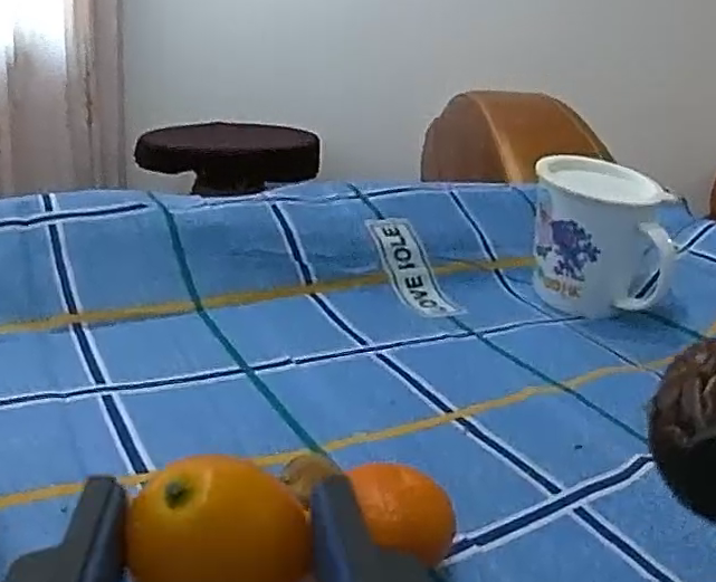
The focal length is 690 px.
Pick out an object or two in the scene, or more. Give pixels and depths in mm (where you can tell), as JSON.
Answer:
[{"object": "white mug", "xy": [592, 248], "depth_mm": 453}, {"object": "small brown fruit", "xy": [307, 474]}, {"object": "dark stool", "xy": [227, 153], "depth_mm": 2015}]

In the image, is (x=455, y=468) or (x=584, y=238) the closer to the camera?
(x=455, y=468)

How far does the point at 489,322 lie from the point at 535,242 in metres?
0.088

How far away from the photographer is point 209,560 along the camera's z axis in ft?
0.319

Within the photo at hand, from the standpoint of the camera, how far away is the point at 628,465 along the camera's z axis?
295 millimetres

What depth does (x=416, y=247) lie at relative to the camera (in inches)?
19.32

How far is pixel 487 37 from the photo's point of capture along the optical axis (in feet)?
7.945

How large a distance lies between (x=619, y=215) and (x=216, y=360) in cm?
28.1

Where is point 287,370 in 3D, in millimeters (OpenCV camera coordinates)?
(-37, 42, 360)

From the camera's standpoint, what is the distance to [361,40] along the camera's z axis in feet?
7.971

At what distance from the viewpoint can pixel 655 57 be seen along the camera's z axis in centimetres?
242.4

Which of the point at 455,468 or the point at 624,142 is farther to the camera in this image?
the point at 624,142

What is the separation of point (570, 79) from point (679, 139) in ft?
1.728

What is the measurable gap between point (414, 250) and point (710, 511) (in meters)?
0.386

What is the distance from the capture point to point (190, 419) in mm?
305

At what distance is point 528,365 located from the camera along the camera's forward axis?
15.33 inches

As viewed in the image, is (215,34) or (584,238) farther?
(215,34)

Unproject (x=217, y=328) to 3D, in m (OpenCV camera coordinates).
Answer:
(-0.082, 0.022, 0.393)
